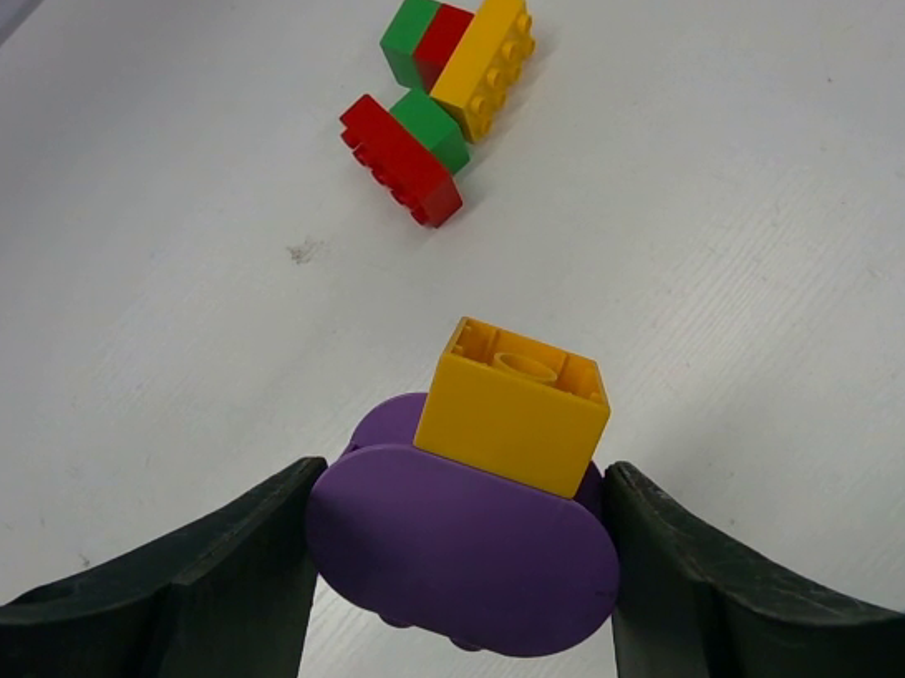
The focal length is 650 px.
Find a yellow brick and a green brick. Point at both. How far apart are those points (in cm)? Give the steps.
Yellow brick: at (516, 410), depth: about 11.2 cm
Green brick: at (416, 111), depth: about 30.4 cm
Gap across the image: about 14.3 cm
Depth gap = 30.4 - 11.2 = 19.2 cm
Straight-line distance = sqrt(gap across the image^2 + depth gap^2) = sqrt(14.3^2 + 19.2^2) = 23.9 cm
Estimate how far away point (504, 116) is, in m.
0.330
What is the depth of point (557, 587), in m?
0.120
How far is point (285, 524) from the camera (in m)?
0.118
